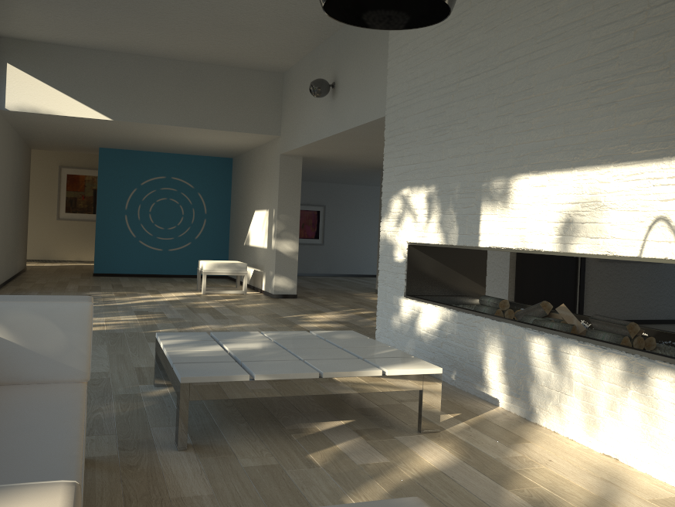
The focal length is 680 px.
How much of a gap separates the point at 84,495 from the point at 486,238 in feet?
8.30

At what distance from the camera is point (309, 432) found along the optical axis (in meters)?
3.21

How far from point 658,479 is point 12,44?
26.8 ft

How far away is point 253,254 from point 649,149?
26.9 feet

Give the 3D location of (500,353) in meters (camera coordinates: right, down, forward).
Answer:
(0.91, 0.56, 3.82)

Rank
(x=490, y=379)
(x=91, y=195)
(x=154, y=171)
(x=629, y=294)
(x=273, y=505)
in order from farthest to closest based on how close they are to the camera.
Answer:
(x=91, y=195) > (x=154, y=171) > (x=629, y=294) > (x=490, y=379) > (x=273, y=505)

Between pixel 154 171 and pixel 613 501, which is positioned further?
pixel 154 171

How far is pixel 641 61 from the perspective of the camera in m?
2.86

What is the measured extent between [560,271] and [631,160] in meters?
4.94

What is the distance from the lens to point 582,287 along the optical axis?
25.3ft

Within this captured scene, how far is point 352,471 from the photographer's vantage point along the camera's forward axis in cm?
271

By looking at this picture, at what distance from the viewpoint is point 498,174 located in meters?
3.89

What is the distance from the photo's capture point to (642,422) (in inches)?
111

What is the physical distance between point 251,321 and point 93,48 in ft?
13.4

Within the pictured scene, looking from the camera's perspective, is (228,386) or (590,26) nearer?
(228,386)

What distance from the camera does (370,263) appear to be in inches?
577

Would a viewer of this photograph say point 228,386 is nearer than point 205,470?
No

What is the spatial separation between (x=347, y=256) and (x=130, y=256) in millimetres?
4538

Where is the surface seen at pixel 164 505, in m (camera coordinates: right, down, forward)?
(-0.57, 0.84, 2.33)

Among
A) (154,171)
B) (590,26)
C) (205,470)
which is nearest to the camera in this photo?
(205,470)

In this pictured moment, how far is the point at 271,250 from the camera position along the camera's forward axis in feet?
31.3

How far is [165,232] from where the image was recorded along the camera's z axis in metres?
12.2

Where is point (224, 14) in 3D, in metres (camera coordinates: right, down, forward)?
(-1.13, -2.38, 6.79)
